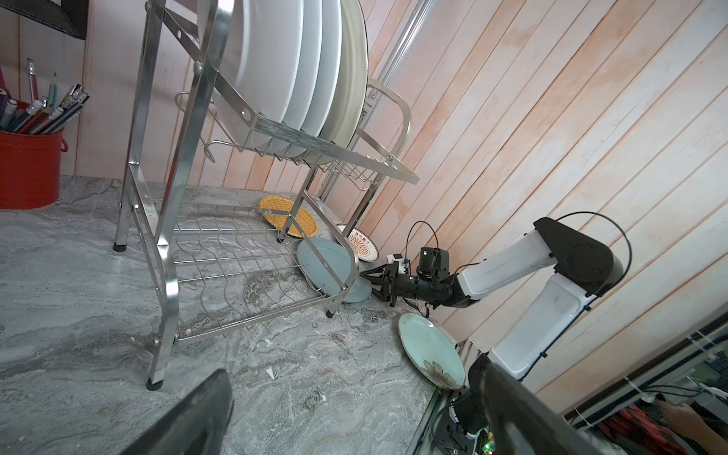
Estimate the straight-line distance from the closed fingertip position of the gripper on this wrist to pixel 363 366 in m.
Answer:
0.454

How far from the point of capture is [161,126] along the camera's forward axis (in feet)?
1.804

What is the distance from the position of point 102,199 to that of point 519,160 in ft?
3.200

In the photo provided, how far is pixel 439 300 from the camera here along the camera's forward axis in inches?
23.03

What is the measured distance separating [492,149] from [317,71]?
0.709 meters

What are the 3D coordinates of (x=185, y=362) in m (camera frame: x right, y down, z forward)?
(-0.231, 0.161, 0.346)

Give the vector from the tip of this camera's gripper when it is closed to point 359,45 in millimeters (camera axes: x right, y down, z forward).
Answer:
(4, -224, 155)

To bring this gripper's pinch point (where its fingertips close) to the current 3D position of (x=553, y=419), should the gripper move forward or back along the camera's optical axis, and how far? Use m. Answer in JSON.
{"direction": "back", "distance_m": 0.026}

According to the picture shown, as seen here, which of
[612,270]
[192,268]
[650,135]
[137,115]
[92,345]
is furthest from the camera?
[650,135]

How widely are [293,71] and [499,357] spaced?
1.742 ft

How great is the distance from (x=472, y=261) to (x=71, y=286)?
882mm

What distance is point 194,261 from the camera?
47.2 cm

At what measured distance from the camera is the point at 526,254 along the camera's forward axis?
467 mm

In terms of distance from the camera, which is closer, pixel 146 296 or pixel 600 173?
pixel 146 296

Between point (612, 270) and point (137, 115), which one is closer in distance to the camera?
point (137, 115)

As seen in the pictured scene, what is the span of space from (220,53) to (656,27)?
3.027 ft

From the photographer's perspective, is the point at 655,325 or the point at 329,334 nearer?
the point at 329,334

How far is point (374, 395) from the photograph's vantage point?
47.0cm

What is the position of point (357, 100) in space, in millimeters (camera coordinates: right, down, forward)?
(1, -132, 269)

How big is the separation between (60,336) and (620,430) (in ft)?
3.583

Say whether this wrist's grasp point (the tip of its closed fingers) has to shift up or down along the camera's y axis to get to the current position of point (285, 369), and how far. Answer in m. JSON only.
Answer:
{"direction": "down", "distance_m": 0.153}

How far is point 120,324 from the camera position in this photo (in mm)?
337

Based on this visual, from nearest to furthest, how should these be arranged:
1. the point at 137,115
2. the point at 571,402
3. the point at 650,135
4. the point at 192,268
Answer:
the point at 137,115, the point at 192,268, the point at 650,135, the point at 571,402

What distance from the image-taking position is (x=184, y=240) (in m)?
0.497

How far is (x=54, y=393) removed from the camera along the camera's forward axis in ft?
0.855

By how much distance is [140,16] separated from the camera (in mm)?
437

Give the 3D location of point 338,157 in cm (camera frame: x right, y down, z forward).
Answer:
(-1.9, -7.4, 26.4)
